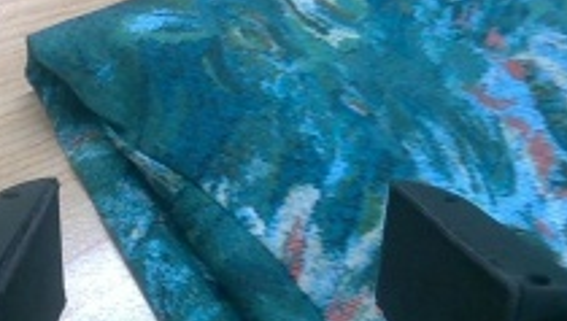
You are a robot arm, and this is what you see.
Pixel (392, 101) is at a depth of 17.4 centimetres.
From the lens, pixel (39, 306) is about 8.1 centimetres away.
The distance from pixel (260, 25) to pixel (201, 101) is 3.2 centimetres.
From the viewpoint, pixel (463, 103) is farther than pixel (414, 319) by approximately 9.3 centimetres.
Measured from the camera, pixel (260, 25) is 15.6 centimetres away.
